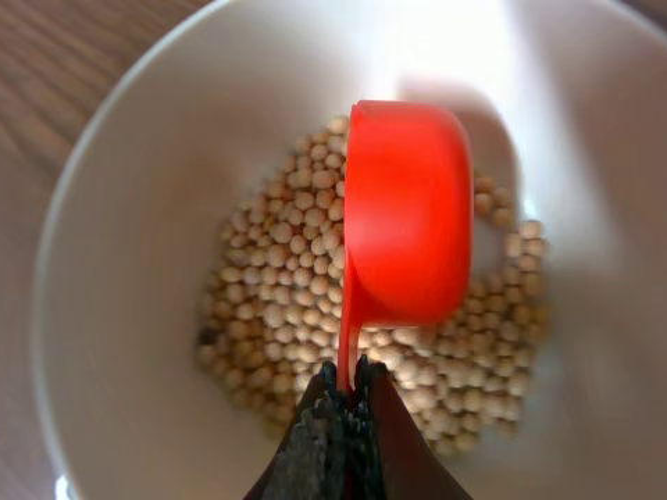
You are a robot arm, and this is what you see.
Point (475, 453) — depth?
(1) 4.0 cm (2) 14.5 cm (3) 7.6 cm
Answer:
2
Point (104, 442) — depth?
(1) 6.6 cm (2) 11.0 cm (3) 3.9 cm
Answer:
2
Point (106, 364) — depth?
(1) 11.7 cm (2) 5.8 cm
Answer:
1
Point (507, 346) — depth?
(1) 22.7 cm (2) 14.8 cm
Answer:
2
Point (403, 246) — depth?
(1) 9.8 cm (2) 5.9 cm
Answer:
1
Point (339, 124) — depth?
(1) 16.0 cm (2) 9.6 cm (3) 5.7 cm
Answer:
1
